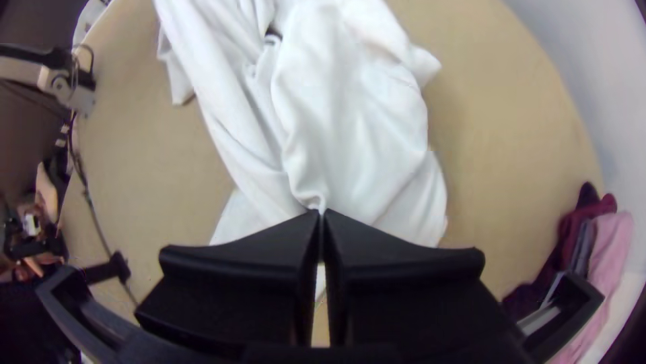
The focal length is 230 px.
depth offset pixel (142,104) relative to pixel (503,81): 42 millimetres
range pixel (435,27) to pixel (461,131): 131 millimetres
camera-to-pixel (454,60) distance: 221 millimetres
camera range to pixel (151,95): 254 millimetres
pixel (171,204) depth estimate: 233 millimetres
